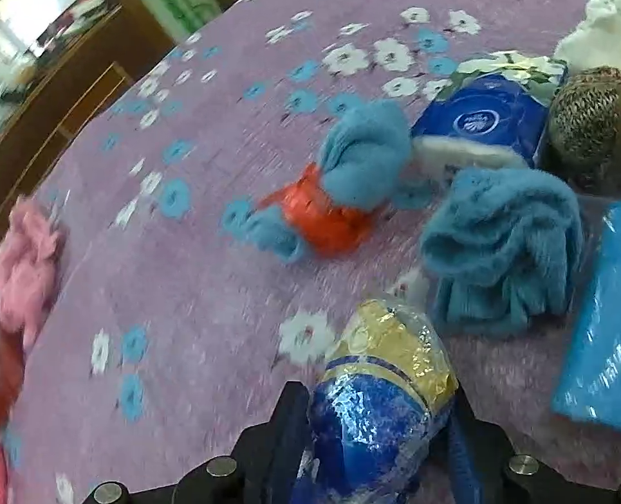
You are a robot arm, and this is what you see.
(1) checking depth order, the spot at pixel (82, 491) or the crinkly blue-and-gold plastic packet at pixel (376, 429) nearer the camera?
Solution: crinkly blue-and-gold plastic packet at pixel (376, 429)
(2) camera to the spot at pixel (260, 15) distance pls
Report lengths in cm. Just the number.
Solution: 33
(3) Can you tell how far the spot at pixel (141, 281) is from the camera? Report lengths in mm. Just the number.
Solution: 189
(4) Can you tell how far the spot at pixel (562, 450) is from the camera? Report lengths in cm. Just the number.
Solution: 8
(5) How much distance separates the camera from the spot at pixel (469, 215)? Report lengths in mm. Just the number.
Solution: 96
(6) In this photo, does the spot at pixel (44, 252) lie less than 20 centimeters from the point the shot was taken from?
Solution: no
